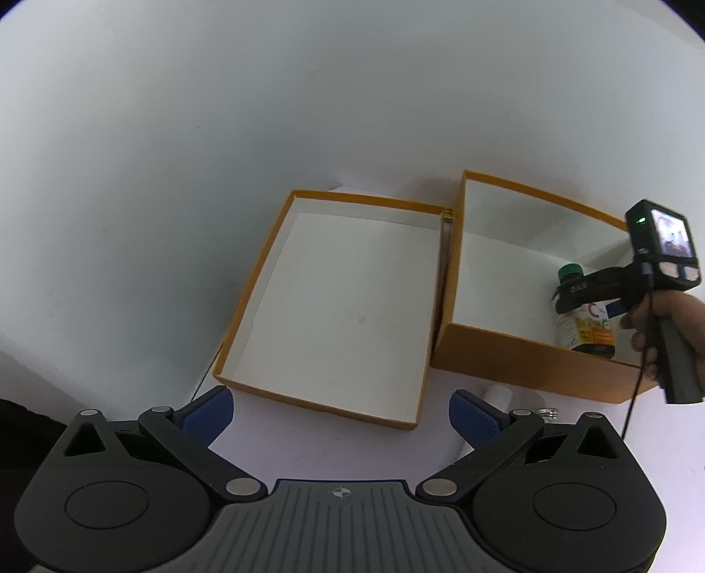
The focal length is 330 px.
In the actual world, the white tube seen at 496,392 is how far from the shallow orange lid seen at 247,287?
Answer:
33.4 centimeters
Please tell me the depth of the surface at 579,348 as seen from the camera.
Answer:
32.6 centimeters
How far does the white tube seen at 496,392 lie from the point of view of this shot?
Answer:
34.0 centimeters
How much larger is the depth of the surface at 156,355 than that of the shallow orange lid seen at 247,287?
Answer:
40.1 centimeters
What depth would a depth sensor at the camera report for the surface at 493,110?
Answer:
33.5 centimeters
